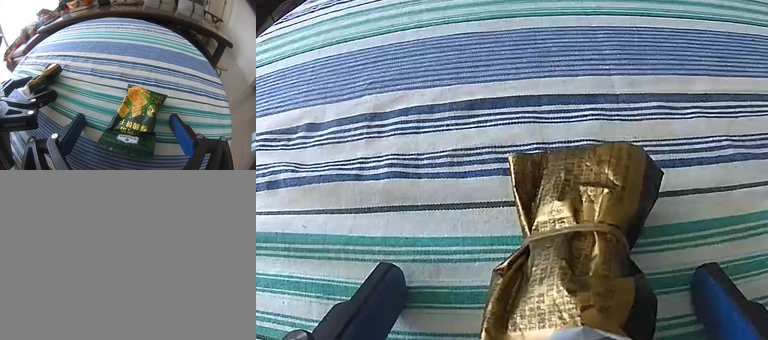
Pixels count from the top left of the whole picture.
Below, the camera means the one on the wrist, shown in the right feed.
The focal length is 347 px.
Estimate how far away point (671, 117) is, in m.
0.158
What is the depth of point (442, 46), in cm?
19.3
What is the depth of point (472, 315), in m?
0.104
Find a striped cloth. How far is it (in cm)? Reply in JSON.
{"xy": [553, 67], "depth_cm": 18.0}
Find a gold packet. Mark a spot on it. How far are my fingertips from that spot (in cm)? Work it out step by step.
Where the fingertips would meet: pixel (545, 251), depth ~ 13.1 cm
Gold packet: pixel (581, 253), depth ~ 9.1 cm
Ahead = object depth - fingertip depth = 9.1 - 13.1 = -4.0 cm
Right of the fingertips ~ 1.0 cm
Down from the fingertips ~ -1.0 cm
Distance = sqrt(ahead**2 + right**2 + down**2) = sqrt((-4.0)**2 + 1.0**2 + (-1.0)**2) = 4.2 cm
